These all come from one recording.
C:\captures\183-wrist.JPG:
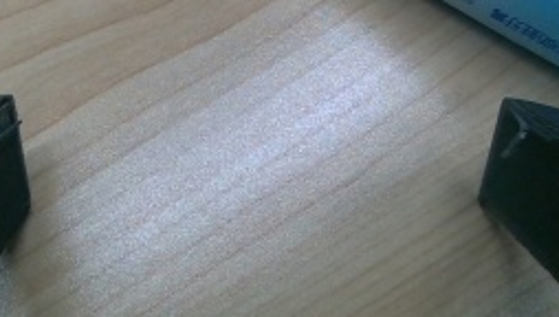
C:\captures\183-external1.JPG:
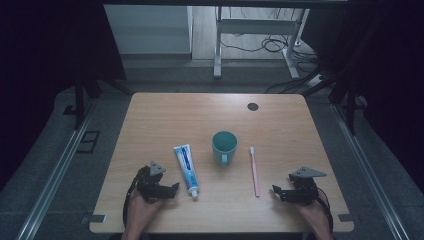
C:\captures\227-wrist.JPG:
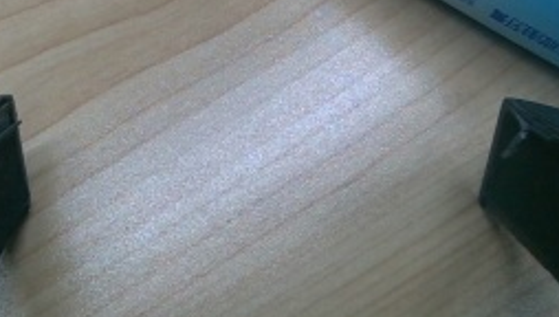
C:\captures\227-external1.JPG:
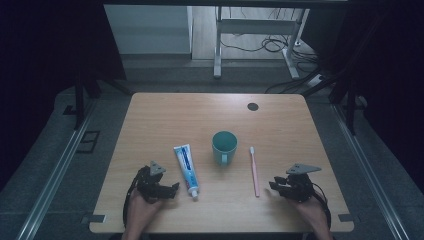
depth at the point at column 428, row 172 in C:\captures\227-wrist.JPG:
10.7 centimeters
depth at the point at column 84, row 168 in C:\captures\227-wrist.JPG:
9.7 centimeters
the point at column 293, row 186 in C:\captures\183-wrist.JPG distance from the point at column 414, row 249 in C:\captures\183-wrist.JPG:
2.7 centimeters
